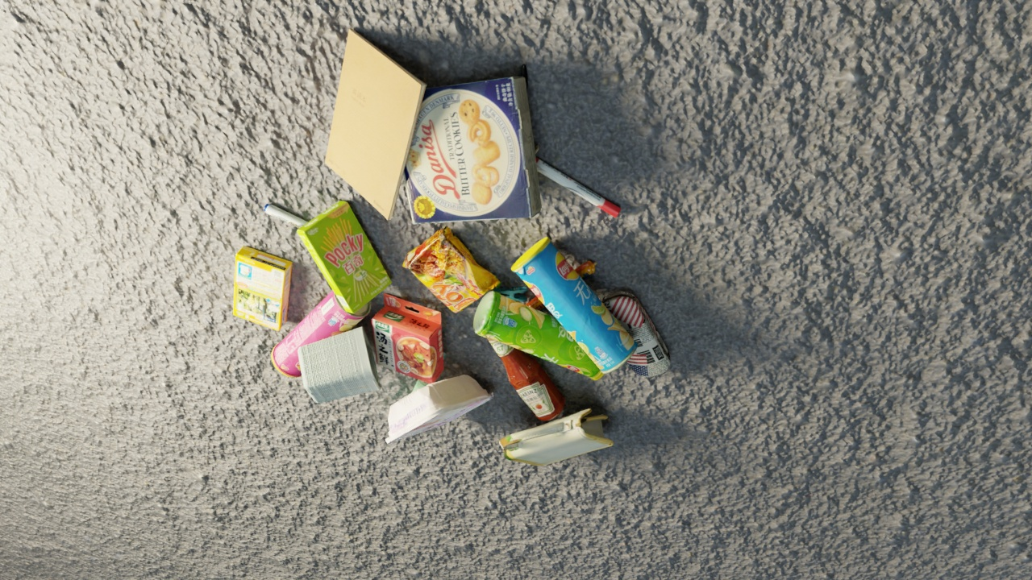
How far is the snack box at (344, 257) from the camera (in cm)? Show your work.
Edges: (320, 213), (372, 299)
True span ≈ 15.5 cm
Span in pixels = √((372 - 320)² + (299 - 213)²) = 100 px
Focal length ≈ 740 px
Distance from the camera = focal length · true span / span in pixels = 740 · 15.5 / 100 = 114.7 cm
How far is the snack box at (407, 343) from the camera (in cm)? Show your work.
Edges: (385, 293), (434, 381)
True span ≈ 16.8 cm
Span in pixels = √((434 - 385)² + (381 - 293)²) = 101 px
Distance from the camera = focal length · true span / span in pixels = 740 · 16.8 / 101 = 123.1 cm
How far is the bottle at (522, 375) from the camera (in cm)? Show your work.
Edges: (490, 339), (550, 419)
True span ≈ 16.7 cm
Span in pixels = √((550 - 490)² + (419 - 339)²) = 100 px
Distance from the camera = focal length · true span / span in pixels = 740 · 16.7 / 100 = 123.6 cm
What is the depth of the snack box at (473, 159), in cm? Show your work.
Edges: (472, 82), (472, 220)
True span ≈ 18.5 cm
Span in pixels = 220 - 82 = 138 px
Distance from the camera = focal length · true span / span in pixels = 740 · 18.5 / 138 = 99.2 cm
